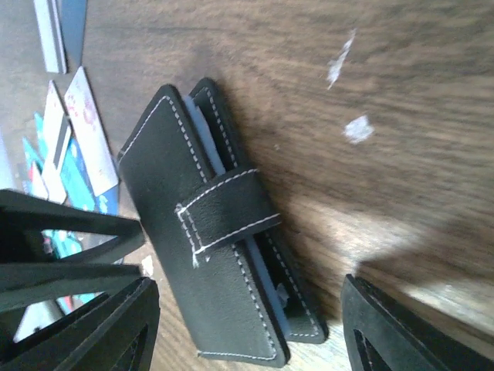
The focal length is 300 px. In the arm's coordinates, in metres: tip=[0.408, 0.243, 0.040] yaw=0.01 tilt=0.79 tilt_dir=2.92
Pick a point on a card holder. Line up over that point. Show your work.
Card holder: pixel (210, 218)
Where the gripper would land: (257, 290)
Gap right in the picture: about -0.019 m
Gap up in the picture: about 0.020 m
Picture right, in the arm's axes = (cos(yaw), sin(yaw)) = (cos(0.01), sin(0.01)) = (1.000, 0.010)
Picture up, in the arm's axes = (-sin(yaw), cos(yaw)) = (-0.010, 1.000)
Move = gap right * picture right + gap up * picture up = -0.019 * (1.000, 0.010) + 0.020 * (-0.010, 1.000) = (-0.019, 0.020) m
Goal = tip + move = (0.408, 0.243) + (-0.019, 0.020) = (0.389, 0.263) m
Length of the move = sqrt((-0.019)^2 + 0.020^2) = 0.028 m
Already lined up (within 0.02 m)? 0.028 >= 0.02, so no
